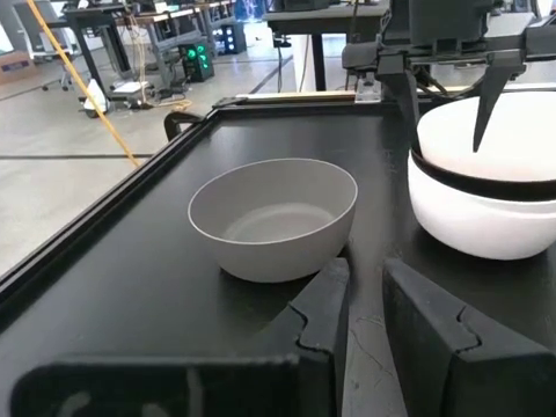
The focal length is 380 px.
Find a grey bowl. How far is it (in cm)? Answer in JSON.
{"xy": [272, 210], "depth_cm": 44.0}
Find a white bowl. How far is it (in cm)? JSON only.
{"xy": [494, 233], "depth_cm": 30.9}
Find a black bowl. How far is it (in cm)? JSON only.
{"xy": [529, 191], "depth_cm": 28.0}
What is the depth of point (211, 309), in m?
0.332
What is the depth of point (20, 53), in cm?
534.0
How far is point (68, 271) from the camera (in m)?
0.390
